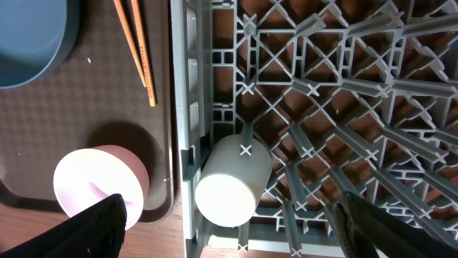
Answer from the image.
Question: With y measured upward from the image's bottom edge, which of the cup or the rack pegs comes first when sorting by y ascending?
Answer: The cup.

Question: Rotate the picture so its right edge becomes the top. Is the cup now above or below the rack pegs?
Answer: Below.

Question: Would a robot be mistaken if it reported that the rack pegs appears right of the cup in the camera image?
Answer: No.

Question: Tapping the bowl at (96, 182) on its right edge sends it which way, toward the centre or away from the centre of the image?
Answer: Away from the centre.

